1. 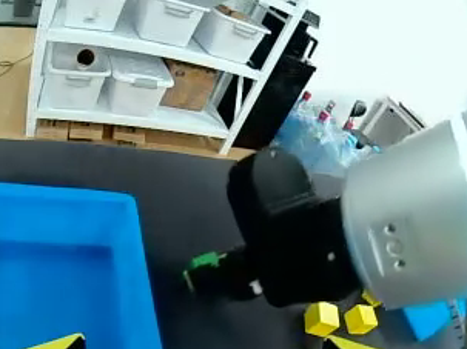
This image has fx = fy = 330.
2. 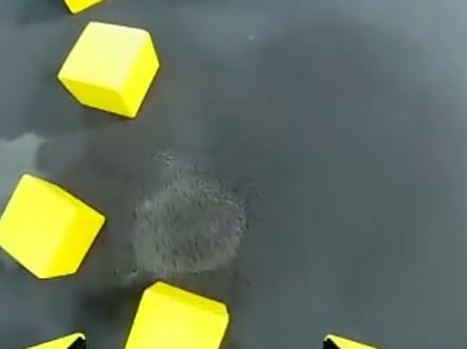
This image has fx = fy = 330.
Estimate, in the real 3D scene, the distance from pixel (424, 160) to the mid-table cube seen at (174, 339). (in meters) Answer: 0.15 metres
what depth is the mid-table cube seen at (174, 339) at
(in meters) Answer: 0.10 metres
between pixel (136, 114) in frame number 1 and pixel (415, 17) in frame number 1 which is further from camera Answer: pixel (415, 17) in frame number 1
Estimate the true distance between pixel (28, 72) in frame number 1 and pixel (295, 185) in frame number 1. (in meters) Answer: 2.14 metres
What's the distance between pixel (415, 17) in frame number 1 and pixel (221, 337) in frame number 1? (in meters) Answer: 2.89 metres
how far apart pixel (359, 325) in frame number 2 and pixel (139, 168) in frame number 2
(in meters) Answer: 0.12 metres
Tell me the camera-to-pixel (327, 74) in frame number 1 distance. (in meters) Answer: 2.28 metres
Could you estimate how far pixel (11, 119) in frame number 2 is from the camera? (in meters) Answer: 0.14 metres
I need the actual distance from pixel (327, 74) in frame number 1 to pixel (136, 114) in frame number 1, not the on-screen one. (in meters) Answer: 1.44 metres
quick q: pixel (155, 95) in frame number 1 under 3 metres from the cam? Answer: yes
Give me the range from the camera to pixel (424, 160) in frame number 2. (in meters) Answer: 0.15 metres
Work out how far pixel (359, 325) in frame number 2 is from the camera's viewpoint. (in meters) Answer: 0.13 metres
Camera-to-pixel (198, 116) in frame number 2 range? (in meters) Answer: 0.15 metres
